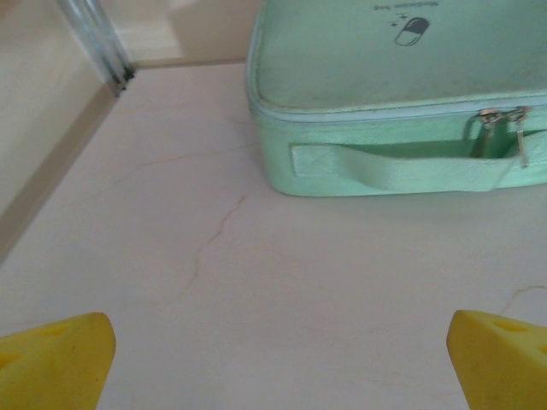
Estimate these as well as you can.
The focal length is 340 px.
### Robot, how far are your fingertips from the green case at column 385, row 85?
17.9 cm

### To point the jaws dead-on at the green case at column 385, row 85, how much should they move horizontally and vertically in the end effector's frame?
6.9 cm right, then 4.8 cm up

